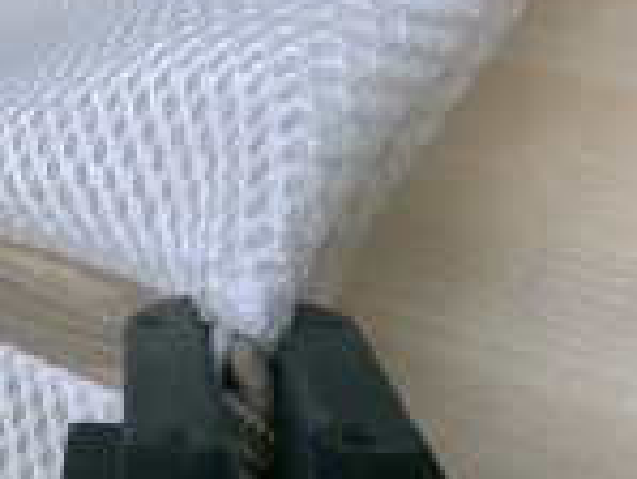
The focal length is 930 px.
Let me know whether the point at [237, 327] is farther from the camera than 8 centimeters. Yes.
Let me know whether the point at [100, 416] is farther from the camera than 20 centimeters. No.
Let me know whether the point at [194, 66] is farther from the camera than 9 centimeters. Yes.
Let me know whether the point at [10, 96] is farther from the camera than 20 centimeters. No.
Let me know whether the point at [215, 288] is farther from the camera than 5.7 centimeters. Yes.
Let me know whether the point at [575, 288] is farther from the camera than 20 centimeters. No.
